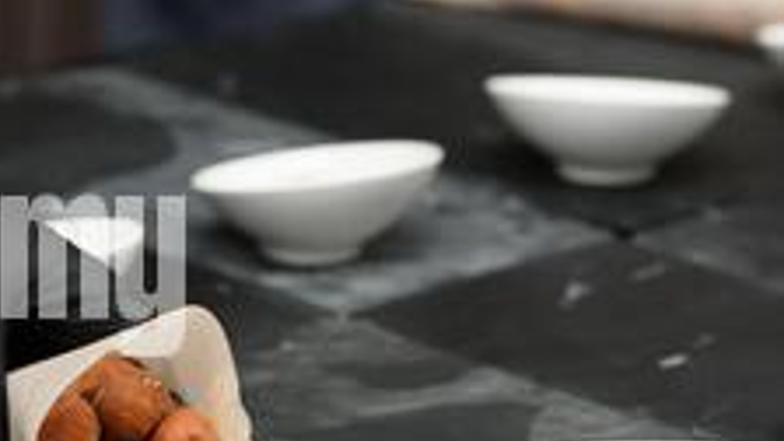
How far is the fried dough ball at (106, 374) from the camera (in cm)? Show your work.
Endpoints: (76, 392), (136, 359)
Physical span ≈ 2.4 cm
Span in the image = √((136 - 76)² + (392 - 359)²) = 68 px
Focal length ≈ 4980 px
Distance = focal length · physical span / span in the image = 4980 · 2.4 / 68 = 175.8 cm
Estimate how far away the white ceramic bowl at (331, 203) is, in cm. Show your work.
Endpoints: (190, 189), (444, 160)
Physical span ≈ 10.4 cm
Span in the image = √((444 - 190)² + (189 - 160)²) = 256 px
Distance = focal length · physical span / span in the image = 4980 · 10.4 / 256 = 202.3 cm
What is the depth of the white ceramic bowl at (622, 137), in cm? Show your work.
Endpoints: (483, 88), (732, 104)
Physical span ≈ 10.7 cm
Span in the image = √((732 - 483)² + (104 - 88)²) = 250 px
Distance = focal length · physical span / span in the image = 4980 · 10.7 / 250 = 213.1 cm
